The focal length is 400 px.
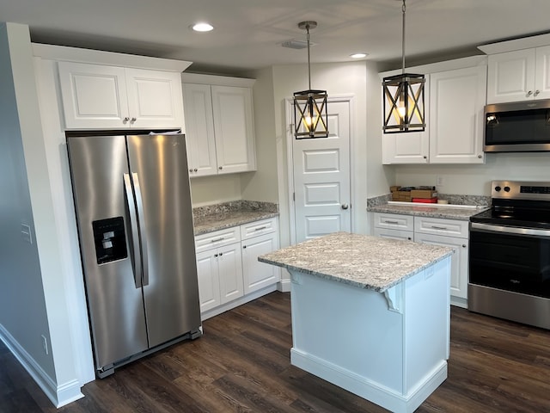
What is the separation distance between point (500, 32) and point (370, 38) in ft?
3.43

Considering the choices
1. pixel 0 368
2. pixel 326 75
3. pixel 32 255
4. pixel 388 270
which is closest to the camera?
pixel 388 270

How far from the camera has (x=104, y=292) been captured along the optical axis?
2.89 meters

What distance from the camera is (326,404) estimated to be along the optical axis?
8.30ft

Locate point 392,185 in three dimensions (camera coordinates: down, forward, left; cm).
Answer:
(-25, 470, -139)

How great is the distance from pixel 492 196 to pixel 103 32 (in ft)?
12.2

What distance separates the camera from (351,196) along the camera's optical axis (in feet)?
14.0

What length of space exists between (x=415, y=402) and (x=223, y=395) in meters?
1.24

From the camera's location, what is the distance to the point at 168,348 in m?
3.36

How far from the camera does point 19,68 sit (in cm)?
244

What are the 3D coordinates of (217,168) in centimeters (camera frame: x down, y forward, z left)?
(-40, 418, 60)

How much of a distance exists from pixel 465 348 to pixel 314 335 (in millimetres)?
1268

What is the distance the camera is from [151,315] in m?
3.16

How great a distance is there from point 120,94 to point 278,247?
2.31 meters

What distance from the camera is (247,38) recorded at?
10.1ft

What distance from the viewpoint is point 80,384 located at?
2836mm

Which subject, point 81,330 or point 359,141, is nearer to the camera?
point 81,330

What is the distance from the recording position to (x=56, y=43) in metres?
2.94

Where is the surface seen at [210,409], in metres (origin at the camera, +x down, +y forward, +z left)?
(1.30, 2.55, 0.41)

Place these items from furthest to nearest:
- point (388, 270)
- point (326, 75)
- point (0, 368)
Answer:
1. point (326, 75)
2. point (0, 368)
3. point (388, 270)

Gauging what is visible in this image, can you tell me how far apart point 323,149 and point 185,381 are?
2.59 m

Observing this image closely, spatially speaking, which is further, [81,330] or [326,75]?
[326,75]
